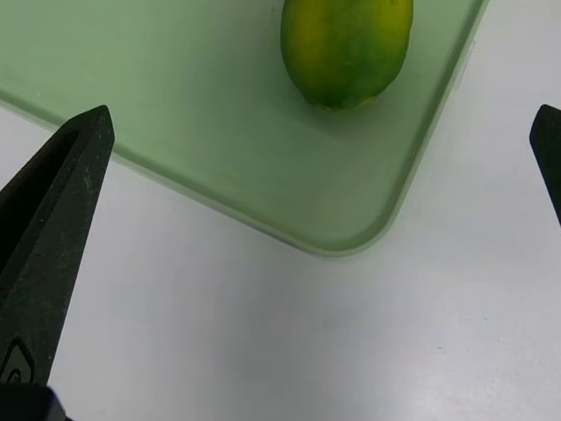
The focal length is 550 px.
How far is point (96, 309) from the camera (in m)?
0.311
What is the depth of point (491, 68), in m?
0.296
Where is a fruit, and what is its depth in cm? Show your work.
Pixel: (345, 24)
Edge pixels: (281, 24), (410, 24)
Span in the image = 410 - 281 = 129 px
Physical span ≈ 6.1 cm
Distance = focal length * physical span / span in the image = 550 * 6.1 / 129 = 26.0 cm
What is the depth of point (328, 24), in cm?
24.7
